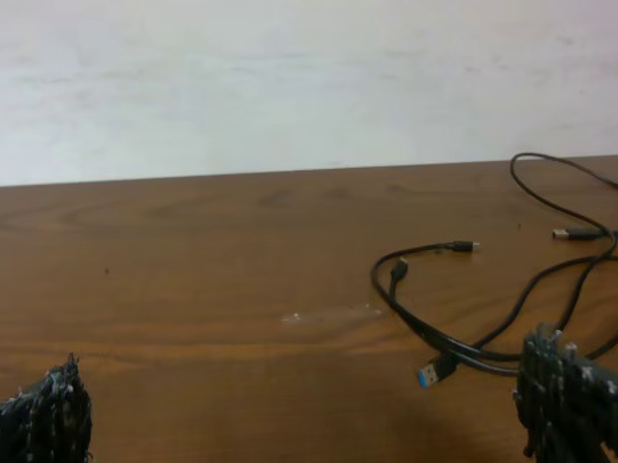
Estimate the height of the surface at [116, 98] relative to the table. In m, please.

Its height is 0.112 m.

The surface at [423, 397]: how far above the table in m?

Its height is 0.000 m.

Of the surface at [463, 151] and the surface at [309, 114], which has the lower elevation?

The surface at [463, 151] is lower.

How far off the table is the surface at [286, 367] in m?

Its height is 0.000 m.

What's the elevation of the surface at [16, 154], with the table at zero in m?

Its height is 0.044 m.

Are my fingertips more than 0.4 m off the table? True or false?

false

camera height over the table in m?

The camera is at 0.246 m.

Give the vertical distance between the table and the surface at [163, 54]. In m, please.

It's 0.161 m up.

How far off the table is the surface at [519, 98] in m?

It's 0.088 m up.

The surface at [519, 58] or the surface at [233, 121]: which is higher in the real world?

It's the surface at [519, 58].

